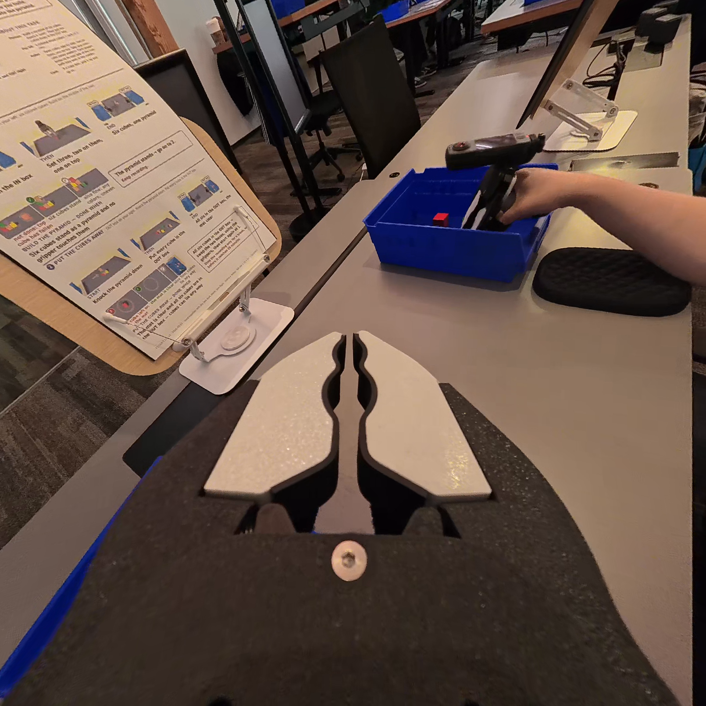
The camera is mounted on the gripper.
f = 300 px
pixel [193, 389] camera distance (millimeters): 556
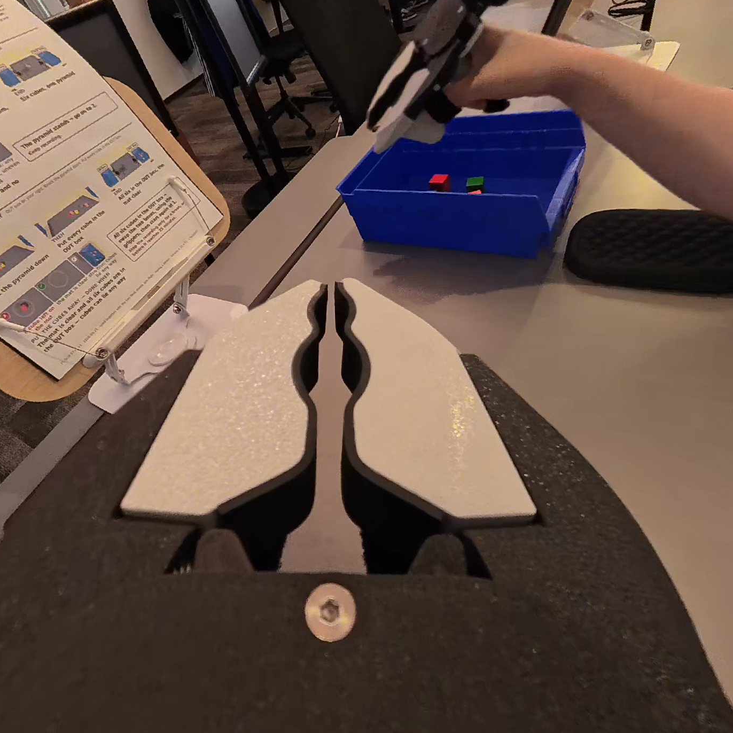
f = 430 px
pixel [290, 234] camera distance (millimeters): 744
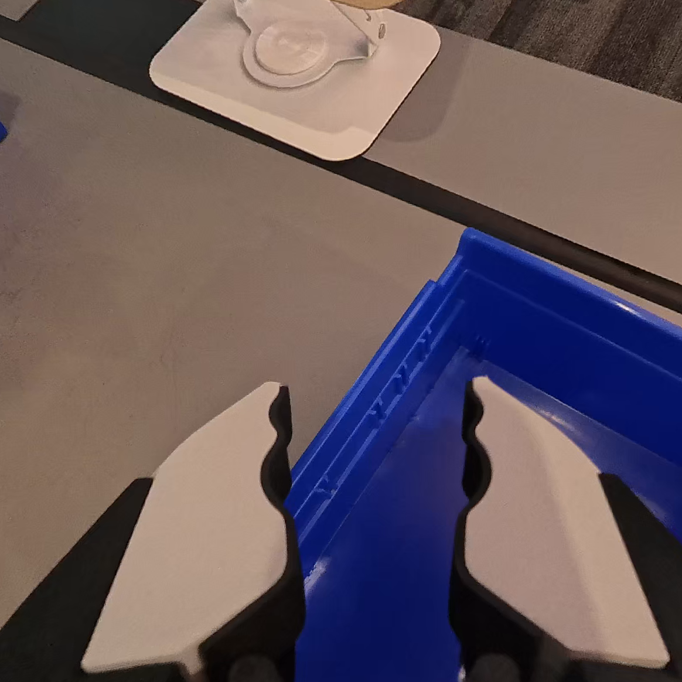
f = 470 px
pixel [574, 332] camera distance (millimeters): 241
